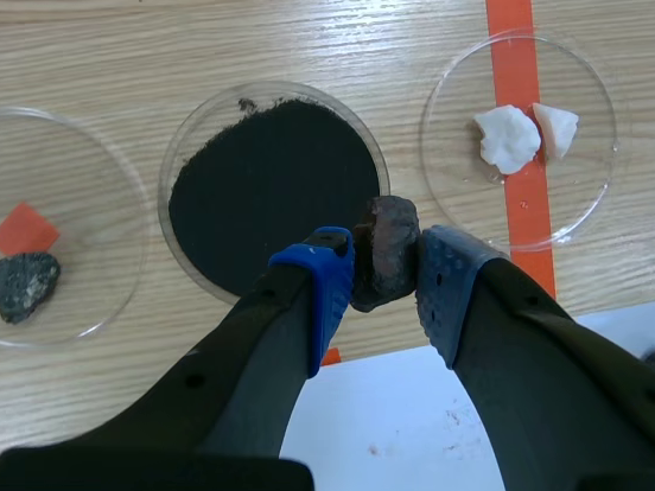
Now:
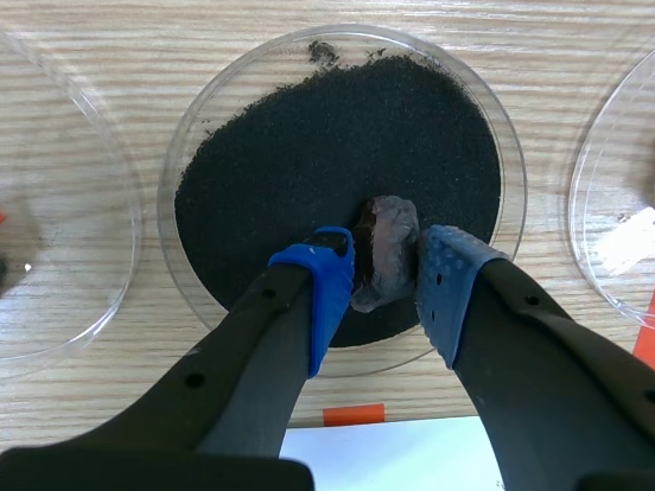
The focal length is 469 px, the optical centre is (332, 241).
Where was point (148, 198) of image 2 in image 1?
[152, 208]
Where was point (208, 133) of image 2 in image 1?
[185, 161]
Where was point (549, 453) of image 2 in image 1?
on the gripper
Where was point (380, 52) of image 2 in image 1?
[280, 99]
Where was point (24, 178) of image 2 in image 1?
[72, 206]
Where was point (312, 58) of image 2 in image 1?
[241, 108]
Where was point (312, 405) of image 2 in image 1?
hidden
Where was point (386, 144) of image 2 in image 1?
[295, 151]
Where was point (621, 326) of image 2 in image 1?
hidden
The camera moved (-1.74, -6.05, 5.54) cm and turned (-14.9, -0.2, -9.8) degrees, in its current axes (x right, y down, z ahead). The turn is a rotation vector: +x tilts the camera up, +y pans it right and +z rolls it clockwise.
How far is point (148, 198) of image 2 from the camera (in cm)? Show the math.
In image 1: (152, 208)
Lens distortion: small
With the camera's turn undone = (152, 208) rotated by (14.9, 0.2, 9.8) degrees = (162, 48)
Parallax in y = 48 - 198 = -150 px
Pixels from centre = 48 - 241 = -193 px
Depth = (focal length · move down - pixels from centre · move ahead) / parallax = (469 · (-6.05) - (-193) · 5.54) / (-150) = (-2837.45 - (-1069.22)) / (-150) = -1768.23 / (-150) = 11.8 cm
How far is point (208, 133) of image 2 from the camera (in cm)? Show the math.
In image 1: (185, 161)
Lens distortion: small
With the camera's turn undone = (185, 161) rotated by (14.9, 0.2, 9.8) degrees = (202, 0)
Parallax in y = 0 - 133 = -133 px
Pixels from centre = 0 - 241 = -241 px
Depth = (focal length · move down - pixels from centre · move ahead) / parallax = (469 · (-6.05) - (-241) · 5.54) / (-133) = (-2837.45 - (-1335.14)) / (-133) = -1502.31 / (-133) = 11.3 cm
